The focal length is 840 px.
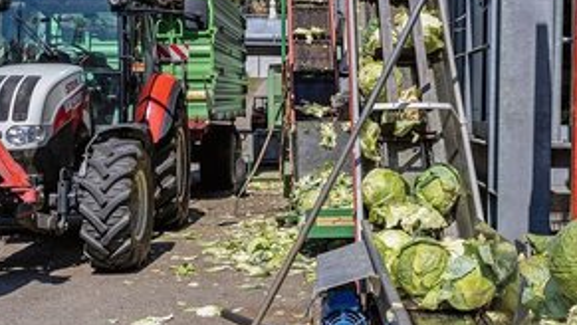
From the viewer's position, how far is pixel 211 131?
1349cm

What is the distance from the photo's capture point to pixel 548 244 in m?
3.17

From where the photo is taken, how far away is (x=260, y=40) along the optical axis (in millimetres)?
23307

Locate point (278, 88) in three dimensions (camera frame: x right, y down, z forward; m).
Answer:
(-0.19, -1.51, 17.05)

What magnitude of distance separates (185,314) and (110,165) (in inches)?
66.6

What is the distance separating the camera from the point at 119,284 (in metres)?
7.33

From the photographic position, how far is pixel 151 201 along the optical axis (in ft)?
26.7

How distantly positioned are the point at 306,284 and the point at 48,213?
7.44 ft

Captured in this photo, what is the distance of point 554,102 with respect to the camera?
4.84 m

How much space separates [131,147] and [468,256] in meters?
4.56

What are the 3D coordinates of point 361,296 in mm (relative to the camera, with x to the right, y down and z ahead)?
(261, 467, 2979)

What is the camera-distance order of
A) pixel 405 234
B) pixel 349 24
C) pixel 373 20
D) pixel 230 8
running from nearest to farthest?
pixel 405 234, pixel 349 24, pixel 373 20, pixel 230 8

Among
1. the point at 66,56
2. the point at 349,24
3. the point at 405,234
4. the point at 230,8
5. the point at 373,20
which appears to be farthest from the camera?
the point at 230,8

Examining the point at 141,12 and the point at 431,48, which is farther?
the point at 141,12

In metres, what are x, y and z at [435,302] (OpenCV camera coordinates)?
(0.64, 0.61, 3.66)

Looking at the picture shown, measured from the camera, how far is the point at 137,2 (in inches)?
349

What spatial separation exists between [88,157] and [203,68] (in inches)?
218

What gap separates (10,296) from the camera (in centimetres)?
708

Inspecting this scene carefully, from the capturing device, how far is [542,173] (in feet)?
13.6

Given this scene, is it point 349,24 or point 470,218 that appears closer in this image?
point 470,218

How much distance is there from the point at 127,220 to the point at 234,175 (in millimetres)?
7110

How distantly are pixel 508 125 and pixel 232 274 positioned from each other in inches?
158

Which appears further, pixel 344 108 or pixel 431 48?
pixel 344 108
